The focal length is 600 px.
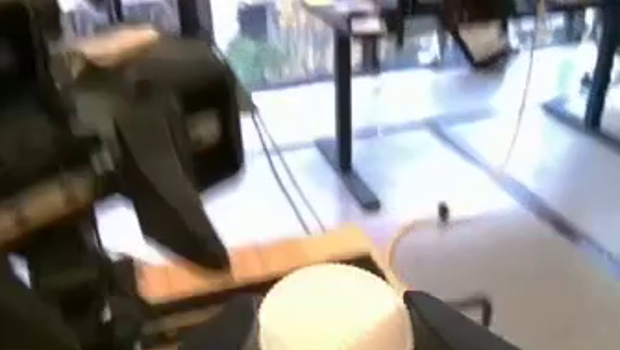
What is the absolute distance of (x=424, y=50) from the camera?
13.526 feet

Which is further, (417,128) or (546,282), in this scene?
(417,128)

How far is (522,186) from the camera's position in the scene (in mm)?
2760

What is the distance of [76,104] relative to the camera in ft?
0.764

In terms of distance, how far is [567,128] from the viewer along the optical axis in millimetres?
3280

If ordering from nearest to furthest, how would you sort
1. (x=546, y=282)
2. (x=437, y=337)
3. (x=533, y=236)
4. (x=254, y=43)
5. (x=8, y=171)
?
(x=437, y=337)
(x=8, y=171)
(x=546, y=282)
(x=533, y=236)
(x=254, y=43)

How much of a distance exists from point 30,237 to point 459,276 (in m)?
2.127

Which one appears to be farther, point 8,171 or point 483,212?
point 483,212

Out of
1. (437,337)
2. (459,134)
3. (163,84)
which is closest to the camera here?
(437,337)

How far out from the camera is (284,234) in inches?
97.79

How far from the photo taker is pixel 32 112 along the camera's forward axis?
0.228 metres

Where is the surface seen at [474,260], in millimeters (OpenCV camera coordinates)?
(619, 325, 2282)

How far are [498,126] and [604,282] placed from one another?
135.6 centimetres

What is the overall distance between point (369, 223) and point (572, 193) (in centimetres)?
92.8

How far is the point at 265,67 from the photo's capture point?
3905 mm

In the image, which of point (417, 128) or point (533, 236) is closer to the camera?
point (533, 236)

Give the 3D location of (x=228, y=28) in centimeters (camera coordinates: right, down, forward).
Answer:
(-50.7, -89.8, 375.1)

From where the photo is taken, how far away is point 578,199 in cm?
264.6

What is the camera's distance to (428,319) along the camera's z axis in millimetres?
93

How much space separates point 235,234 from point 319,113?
4.281ft

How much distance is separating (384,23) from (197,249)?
2.189m

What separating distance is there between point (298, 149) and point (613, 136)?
160.8 centimetres

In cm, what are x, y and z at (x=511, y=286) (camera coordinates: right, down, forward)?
(71.3, 39.7, 214.2)
